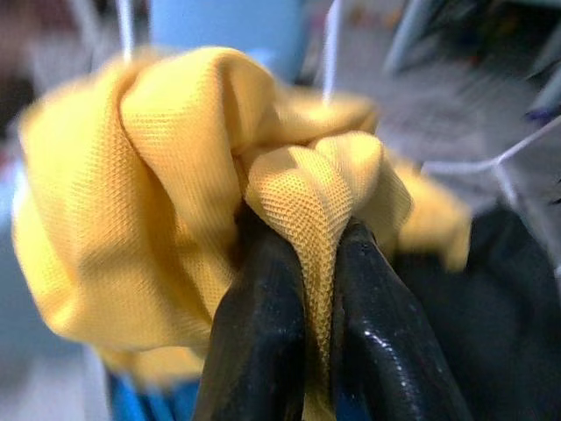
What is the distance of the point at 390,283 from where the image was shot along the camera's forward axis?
0.206ft

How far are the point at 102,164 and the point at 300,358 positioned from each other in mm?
50

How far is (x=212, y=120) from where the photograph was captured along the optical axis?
0.215ft

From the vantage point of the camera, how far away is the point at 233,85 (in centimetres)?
7.2

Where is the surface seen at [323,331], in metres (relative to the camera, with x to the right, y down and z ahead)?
(0.008, 0.022, 0.067)

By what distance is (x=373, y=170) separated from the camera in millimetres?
100

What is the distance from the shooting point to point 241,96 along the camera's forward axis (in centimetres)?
7.4

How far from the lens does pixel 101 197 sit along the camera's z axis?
0.066 meters

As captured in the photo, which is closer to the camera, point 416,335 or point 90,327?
point 416,335

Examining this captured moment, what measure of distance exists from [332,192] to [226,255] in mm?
28

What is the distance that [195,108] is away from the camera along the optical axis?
0.064 meters

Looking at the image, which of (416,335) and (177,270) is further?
(177,270)

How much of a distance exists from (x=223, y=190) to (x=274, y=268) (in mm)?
20

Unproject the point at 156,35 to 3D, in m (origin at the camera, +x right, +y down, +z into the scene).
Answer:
(-0.245, -0.347, 0.670)

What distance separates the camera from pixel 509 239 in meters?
0.255

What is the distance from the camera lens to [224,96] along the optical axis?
0.072m

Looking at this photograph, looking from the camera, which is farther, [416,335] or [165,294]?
[165,294]

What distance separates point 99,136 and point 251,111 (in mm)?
31

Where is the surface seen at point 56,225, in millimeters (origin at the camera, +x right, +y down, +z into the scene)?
(-46, 2, 70)

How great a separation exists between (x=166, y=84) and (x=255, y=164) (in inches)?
0.96
